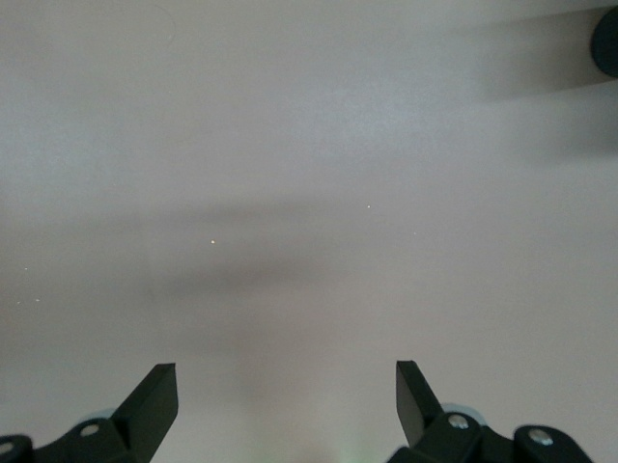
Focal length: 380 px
**Question:** Report the depth value at the surface at (x=101, y=204).
a: 16.8 centimeters b: 57.3 centimeters c: 25.3 centimeters d: 38.1 centimeters
**Answer:** b: 57.3 centimeters

**Question:** Report the depth value at the surface at (x=168, y=144).
a: 55.2 centimeters b: 117.8 centimeters
**Answer:** a: 55.2 centimeters

**Question:** Quick one: depth of the surface at (x=86, y=276)?
a: 115.8 centimeters b: 30.8 centimeters c: 224.6 centimeters d: 59.7 centimeters
**Answer:** d: 59.7 centimeters

**Question:** is the surface at (x=32, y=211) closer than 100 centimeters to the camera
a: Yes b: No
**Answer:** a: Yes

**Question:** the depth at the surface at (x=463, y=195)?
a: 37.1 centimeters b: 55.4 centimeters
**Answer:** b: 55.4 centimeters

